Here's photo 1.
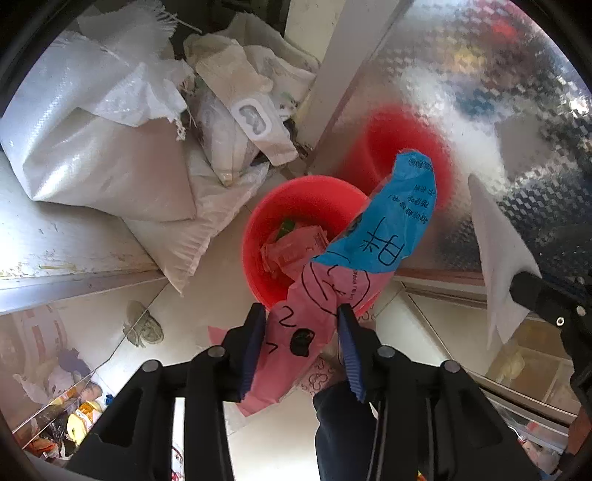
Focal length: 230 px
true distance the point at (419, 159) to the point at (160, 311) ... 61.4 centimeters
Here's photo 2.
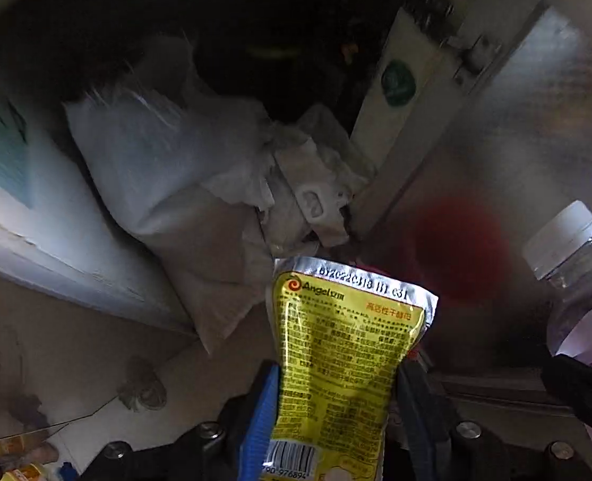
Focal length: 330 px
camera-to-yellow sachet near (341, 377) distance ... 10.2 centimeters
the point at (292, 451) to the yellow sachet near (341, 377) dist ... 3.4 centimeters
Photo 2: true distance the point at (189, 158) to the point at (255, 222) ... 31.2 centimeters
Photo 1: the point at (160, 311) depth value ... 49.3 centimeters
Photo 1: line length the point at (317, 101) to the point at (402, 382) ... 29.5 centimeters
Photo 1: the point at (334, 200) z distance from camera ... 38.2 centimeters
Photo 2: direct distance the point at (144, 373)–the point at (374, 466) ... 72.1 centimeters
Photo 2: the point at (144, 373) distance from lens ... 65.6 centimeters
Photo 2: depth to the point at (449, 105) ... 25.6 centimeters
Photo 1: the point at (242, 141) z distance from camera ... 32.1 centimeters
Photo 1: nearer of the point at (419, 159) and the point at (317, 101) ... the point at (419, 159)
